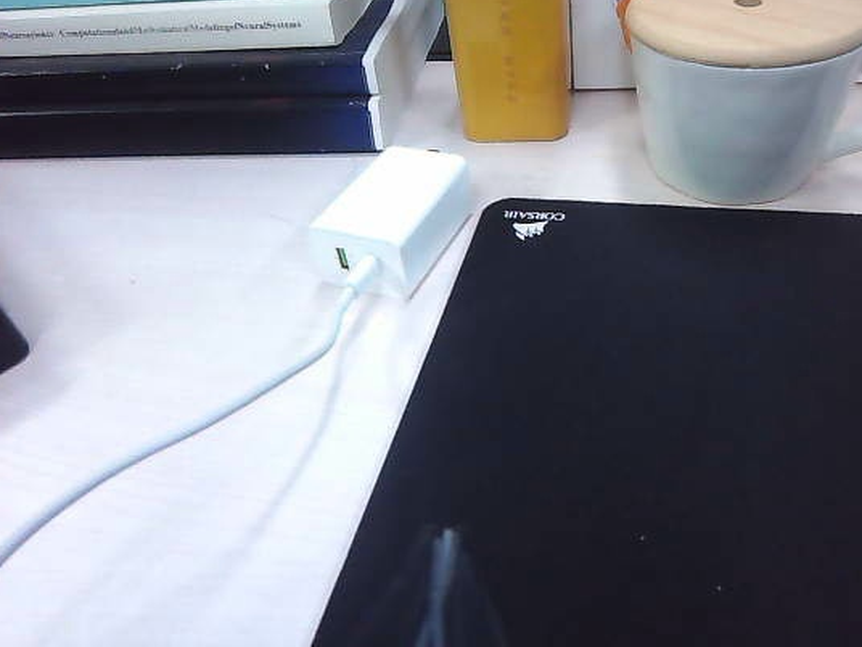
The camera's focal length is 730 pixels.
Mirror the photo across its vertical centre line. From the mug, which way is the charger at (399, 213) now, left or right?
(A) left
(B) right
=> (B) right
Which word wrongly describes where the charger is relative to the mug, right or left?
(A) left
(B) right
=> (B) right
